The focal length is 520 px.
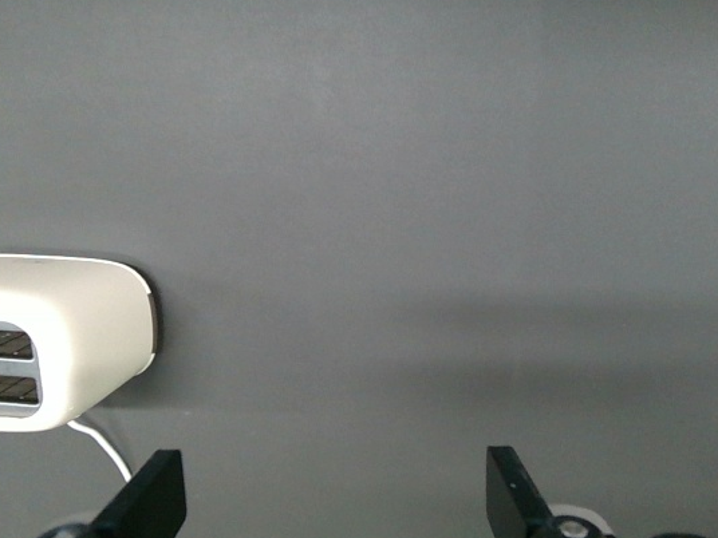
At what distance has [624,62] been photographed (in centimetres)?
49.3

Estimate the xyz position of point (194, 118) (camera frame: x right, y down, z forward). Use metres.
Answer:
(-0.170, -0.156, 0.545)

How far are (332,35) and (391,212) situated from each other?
183 millimetres

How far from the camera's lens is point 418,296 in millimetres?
557

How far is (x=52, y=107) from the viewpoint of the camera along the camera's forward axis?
0.558 meters

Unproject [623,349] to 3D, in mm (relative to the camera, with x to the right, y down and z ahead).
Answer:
(284, 87, 545)

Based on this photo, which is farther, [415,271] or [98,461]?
[98,461]

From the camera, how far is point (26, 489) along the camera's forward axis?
0.659 meters

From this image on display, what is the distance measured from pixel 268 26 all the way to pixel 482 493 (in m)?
0.559

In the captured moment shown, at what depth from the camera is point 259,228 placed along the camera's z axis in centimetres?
56.1

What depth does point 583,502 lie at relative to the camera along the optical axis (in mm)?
583

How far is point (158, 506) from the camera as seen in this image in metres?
0.133

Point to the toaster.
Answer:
[36, 341]

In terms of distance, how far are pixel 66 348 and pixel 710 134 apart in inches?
24.59

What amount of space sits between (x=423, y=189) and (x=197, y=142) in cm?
24.1

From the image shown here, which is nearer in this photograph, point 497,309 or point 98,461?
point 497,309

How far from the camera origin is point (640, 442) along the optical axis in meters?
0.562

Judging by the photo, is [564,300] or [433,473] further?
[433,473]
